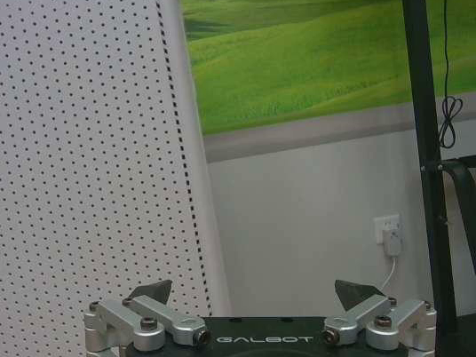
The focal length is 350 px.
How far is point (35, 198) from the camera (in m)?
0.561
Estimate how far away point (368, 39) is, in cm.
105.7
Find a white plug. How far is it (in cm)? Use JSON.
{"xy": [391, 236], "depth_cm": 108.4}
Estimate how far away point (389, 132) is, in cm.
108.7
